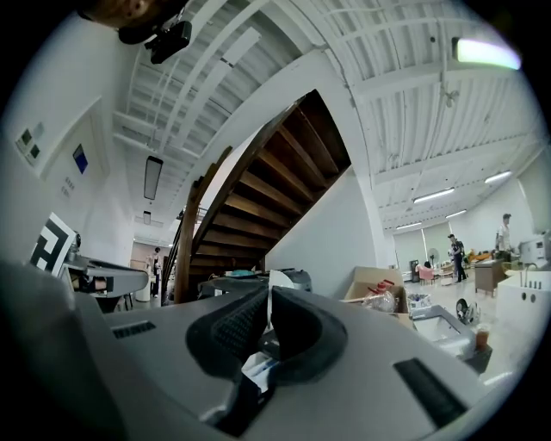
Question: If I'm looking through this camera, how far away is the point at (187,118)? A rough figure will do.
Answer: approximately 82 centimeters

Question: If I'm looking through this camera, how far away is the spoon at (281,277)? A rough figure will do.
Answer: approximately 13 centimeters

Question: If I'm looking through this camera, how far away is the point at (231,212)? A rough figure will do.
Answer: approximately 148 centimeters

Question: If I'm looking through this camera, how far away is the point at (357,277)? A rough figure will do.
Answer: approximately 126 centimeters

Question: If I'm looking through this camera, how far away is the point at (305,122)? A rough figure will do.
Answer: approximately 101 centimeters

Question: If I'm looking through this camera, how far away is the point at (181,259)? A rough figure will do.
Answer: approximately 138 centimeters

